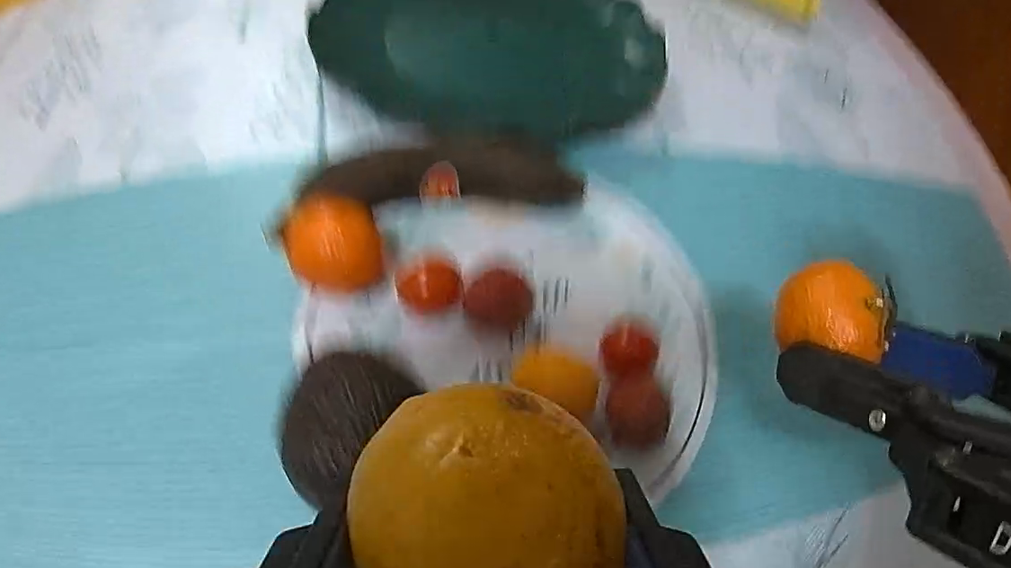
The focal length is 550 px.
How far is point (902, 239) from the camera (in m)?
0.318
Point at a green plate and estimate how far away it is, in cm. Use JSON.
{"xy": [478, 39], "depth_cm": 33.4}
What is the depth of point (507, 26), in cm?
34.4
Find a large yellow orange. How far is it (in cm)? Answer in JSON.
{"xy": [483, 506], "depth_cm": 8.4}
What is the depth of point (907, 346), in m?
0.140
